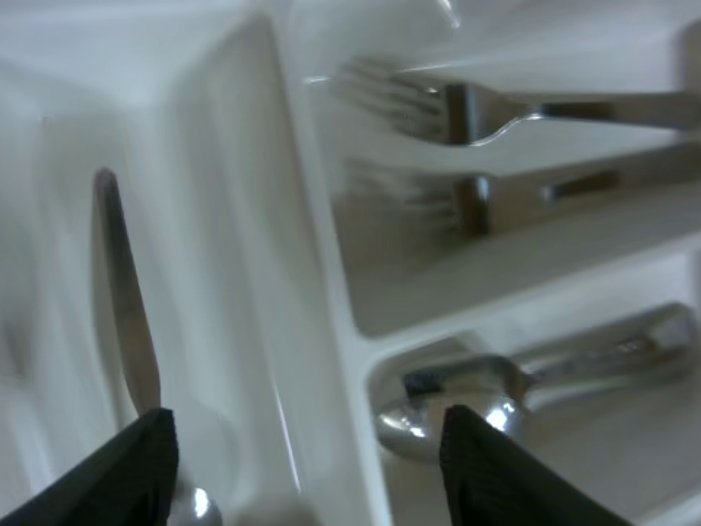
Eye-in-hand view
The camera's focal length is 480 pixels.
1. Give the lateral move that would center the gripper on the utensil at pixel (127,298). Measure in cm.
6.1 to the left
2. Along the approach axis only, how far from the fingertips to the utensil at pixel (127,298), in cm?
6.7
